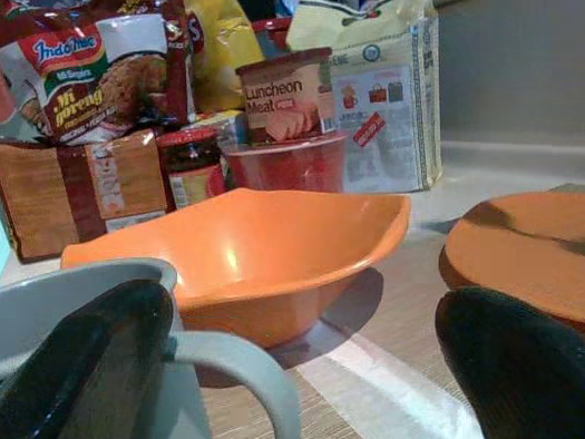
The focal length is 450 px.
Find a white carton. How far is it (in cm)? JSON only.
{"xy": [388, 108], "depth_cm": 48.2}
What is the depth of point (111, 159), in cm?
45.7
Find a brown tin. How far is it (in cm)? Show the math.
Location: (284, 95)
Edges: (246, 104), (330, 90)
Size in pixels = √((330 - 246)² + (104 - 90)²) = 85 px
Actual size ≈ 8.6 cm
Depth = focal length · actual size / size in pixels = 450 · 8.6 / 85 = 45.5 cm
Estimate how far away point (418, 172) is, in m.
0.51
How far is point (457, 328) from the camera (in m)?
0.09
